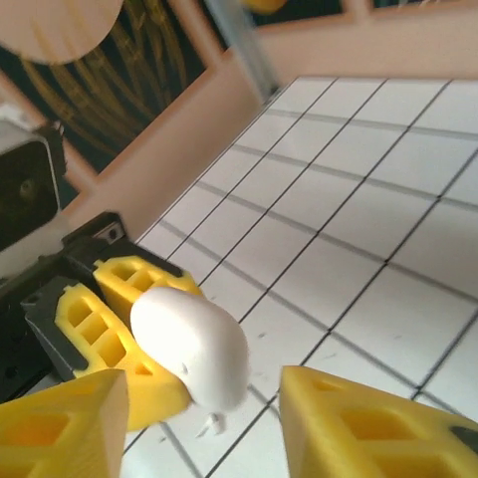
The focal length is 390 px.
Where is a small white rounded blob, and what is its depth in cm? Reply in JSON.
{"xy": [182, 331], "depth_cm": 12.2}
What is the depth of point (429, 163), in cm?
48.1
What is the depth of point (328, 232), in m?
0.501
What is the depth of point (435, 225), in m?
0.427
